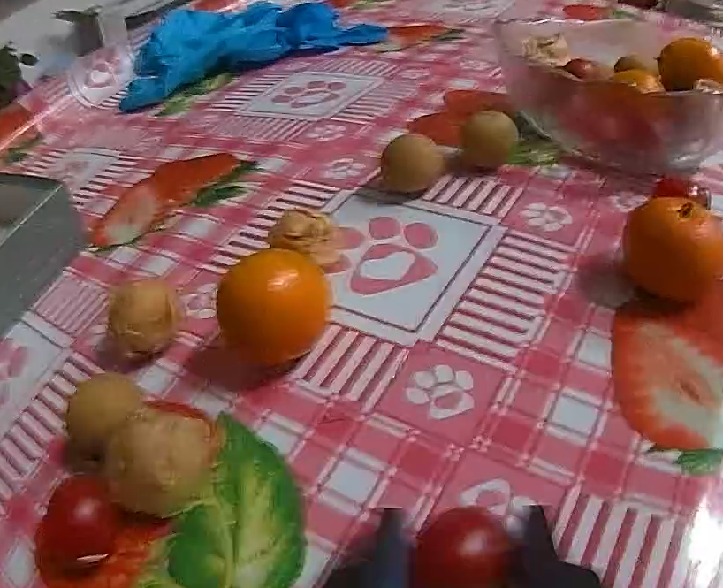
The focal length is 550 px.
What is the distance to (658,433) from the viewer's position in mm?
130

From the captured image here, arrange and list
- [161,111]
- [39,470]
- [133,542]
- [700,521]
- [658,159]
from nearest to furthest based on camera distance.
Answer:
[700,521]
[133,542]
[39,470]
[658,159]
[161,111]

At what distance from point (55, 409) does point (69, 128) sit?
0.317m

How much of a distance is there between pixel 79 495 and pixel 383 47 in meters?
0.371

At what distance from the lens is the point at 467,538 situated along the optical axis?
0.105 m

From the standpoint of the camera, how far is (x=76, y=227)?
0.787ft

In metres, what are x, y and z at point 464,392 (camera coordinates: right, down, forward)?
(0.029, 0.028, 0.152)

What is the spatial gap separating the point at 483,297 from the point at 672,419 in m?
0.074

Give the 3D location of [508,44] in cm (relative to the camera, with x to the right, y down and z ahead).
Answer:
(6.4, -12.2, 23.4)

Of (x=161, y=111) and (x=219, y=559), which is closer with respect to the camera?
(x=219, y=559)

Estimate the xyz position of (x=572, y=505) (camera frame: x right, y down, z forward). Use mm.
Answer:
(52, 52, 121)

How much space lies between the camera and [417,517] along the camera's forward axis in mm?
127

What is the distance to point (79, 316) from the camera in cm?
21.1

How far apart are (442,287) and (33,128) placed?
0.403 metres

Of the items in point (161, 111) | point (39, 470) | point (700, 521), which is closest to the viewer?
point (700, 521)

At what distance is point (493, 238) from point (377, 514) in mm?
115

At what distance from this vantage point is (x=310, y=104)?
1.056 feet

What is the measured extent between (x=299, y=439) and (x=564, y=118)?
17.4cm

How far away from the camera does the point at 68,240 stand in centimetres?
23.7

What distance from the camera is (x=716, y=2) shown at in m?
0.483

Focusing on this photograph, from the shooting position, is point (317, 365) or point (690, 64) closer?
point (317, 365)

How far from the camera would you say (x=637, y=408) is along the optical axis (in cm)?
13.8

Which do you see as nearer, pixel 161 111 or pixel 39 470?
pixel 39 470
